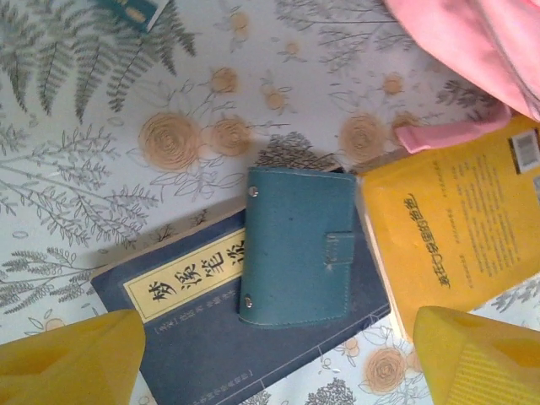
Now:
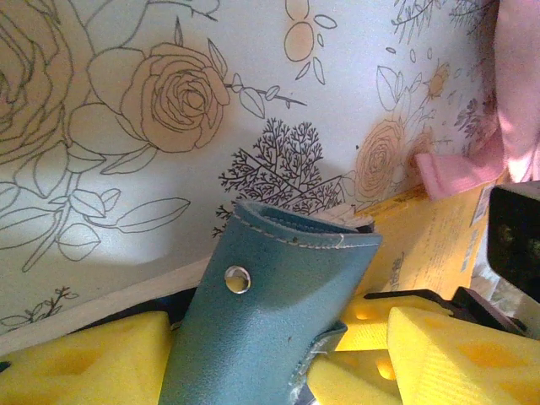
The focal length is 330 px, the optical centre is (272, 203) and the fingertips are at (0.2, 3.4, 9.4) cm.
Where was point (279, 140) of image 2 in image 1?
[280, 142]
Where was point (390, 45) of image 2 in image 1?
[332, 82]
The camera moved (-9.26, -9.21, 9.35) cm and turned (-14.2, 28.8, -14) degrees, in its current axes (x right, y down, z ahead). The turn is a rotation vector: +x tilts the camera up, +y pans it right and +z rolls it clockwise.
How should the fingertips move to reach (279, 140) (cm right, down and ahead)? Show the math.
In image 1: (280, 142)
Lens distortion: small
With the camera's turn undone = (280, 142) rotated by (14.2, -28.8, 14) degrees = (125, 19)
Shift in x = 125 − 279 = -154 px
Pixels from centre = 125 − 272 = -147 px
Depth = (focal length × move right − pixels from centre × move ahead) ÷ shift = (330 × (-9.26) − (-147) × 9.35) ÷ (-154) = (-3055.8 − (-1374.45)) ÷ (-154) = -1681.35 ÷ (-154) = 10.9 cm
Right of the camera = (x − centre x) × depth ÷ focal length = (279 − 272) × 10.9 ÷ 330 = 0.2 cm
Down from the camera = (y − centre y) × depth ÷ focal length = (140 − 203) × 10.9 ÷ 330 = -2.1 cm
From the fingertips = (right, down, depth) − fingertips = (0.2, -2.1, 10.9) − (0.2, 3.4, 9.4) = (0.0, -5.5, 1.5) cm
Is that point where the fingertips would close? no
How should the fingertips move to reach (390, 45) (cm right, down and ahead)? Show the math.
In image 1: (332, 82)
Lens distortion: small
With the camera's turn undone = (332, 82) rotated by (14.2, -28.8, 14) degrees = (203, -26)
Shift in x = 203 − 390 = -187 px
Pixels from centre = 203 − 272 = -69 px
Depth = (focal length × move right − pixels from centre × move ahead) ÷ shift = (330 × (-9.26) − (-69) × 9.35) ÷ (-187) = (-3055.8 − (-645.15)) ÷ (-187) = -2410.65 ÷ (-187) = 12.9 cm
Right of the camera = (x − centre x) × depth ÷ focal length = (390 − 272) × 12.9 ÷ 330 = 4.6 cm
Down from the camera = (y − centre y) × depth ÷ focal length = (45 − 203) × 12.9 ÷ 330 = -6.2 cm
From the fingertips = (right, down, depth) − fingertips = (4.6, -6.2, 12.9) − (0.2, 3.4, 9.4) = (4.4, -9.6, 3.5) cm
Is that point where the fingertips would close? no
